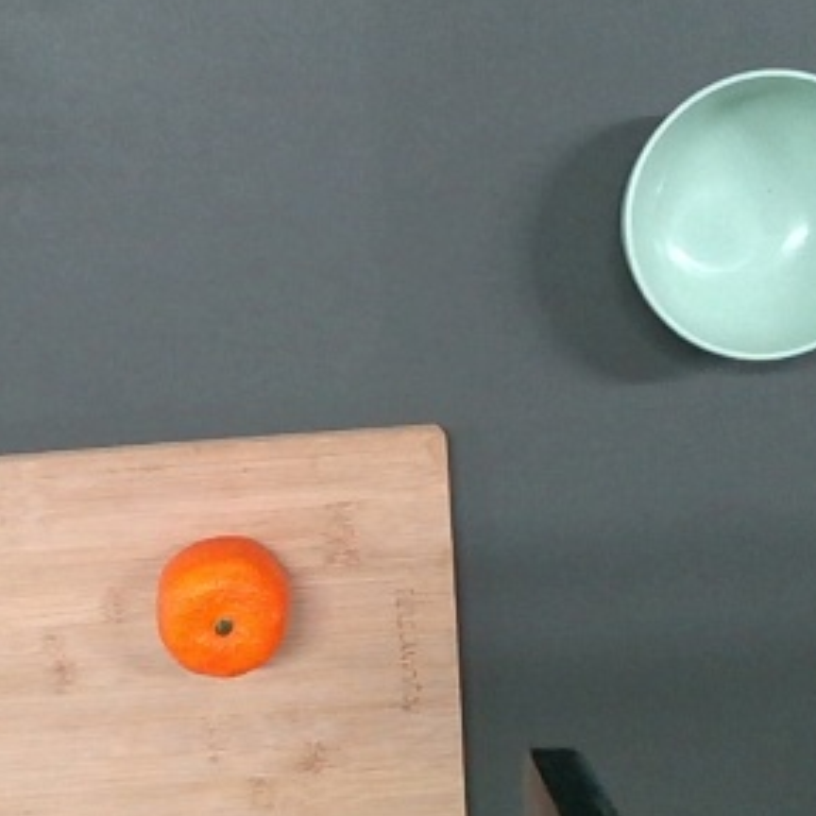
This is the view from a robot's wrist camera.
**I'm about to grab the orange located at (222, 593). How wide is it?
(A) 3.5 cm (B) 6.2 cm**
(B) 6.2 cm

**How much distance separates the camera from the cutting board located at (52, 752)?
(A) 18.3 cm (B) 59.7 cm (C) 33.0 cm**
(B) 59.7 cm

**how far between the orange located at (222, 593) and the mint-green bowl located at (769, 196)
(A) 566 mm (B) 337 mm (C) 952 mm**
(B) 337 mm

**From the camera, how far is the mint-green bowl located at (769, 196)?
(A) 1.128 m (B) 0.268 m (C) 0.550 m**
(C) 0.550 m

